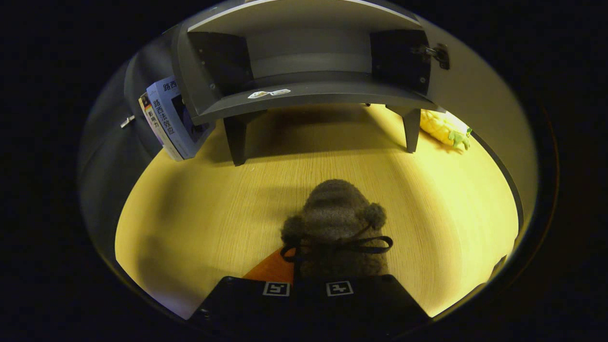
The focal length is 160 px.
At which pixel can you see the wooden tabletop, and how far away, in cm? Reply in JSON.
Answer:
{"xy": [189, 215], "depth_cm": 19.3}

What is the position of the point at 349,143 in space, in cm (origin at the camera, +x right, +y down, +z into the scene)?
(8.4, -6.0, 28.0)

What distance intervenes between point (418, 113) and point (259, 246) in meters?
0.326

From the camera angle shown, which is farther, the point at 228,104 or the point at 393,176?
the point at 393,176

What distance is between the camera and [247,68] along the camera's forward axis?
319 millimetres

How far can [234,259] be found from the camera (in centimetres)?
14.5

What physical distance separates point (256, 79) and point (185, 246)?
456 mm

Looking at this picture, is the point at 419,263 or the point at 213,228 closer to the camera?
the point at 419,263

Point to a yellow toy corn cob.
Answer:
[444,128]

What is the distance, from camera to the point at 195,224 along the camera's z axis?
0.182 m

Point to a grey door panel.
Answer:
[136,94]

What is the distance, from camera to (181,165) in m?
0.288

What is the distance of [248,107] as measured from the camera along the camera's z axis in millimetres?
170

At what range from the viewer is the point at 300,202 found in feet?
0.654

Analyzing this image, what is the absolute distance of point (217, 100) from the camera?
0.206m

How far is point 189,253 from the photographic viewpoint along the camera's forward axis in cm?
14.6

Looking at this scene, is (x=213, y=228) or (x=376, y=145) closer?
(x=213, y=228)

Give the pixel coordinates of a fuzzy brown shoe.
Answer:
(336, 217)

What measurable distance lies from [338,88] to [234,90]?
0.210m

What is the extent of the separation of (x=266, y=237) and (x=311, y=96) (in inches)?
7.72

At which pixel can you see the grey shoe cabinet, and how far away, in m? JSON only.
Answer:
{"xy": [304, 92], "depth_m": 0.173}

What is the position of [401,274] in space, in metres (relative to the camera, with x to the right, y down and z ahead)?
(0.109, 0.131, 0.112)
